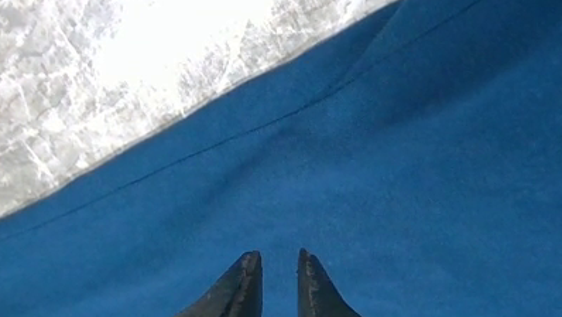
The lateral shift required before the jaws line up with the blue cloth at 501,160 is 3 in to the right.
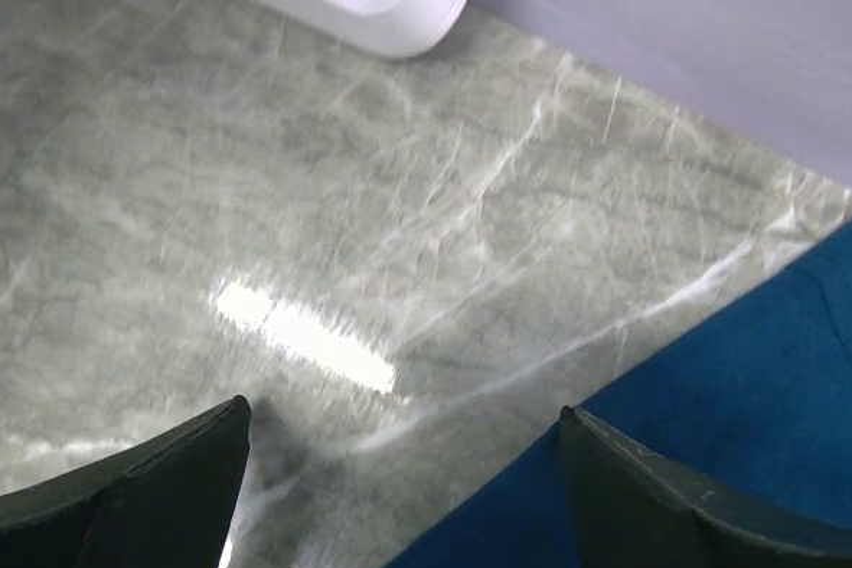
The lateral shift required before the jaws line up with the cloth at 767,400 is 4 in to the right.
